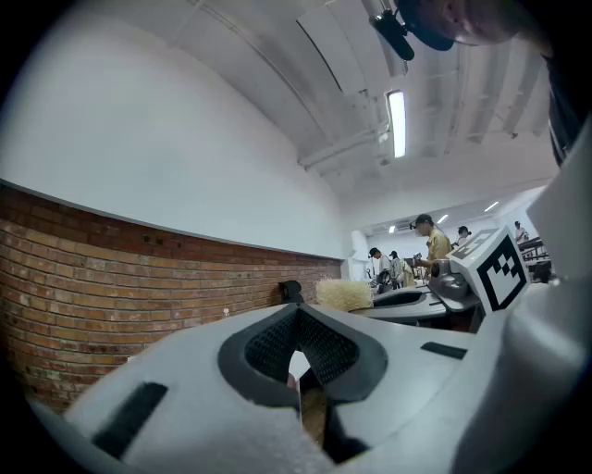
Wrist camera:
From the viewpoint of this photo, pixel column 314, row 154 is 1.87 meters away.
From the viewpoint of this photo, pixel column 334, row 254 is 2.50 meters away.
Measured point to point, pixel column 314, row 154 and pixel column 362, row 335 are 2.21 meters apart.
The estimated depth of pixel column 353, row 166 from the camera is 2.55 meters.
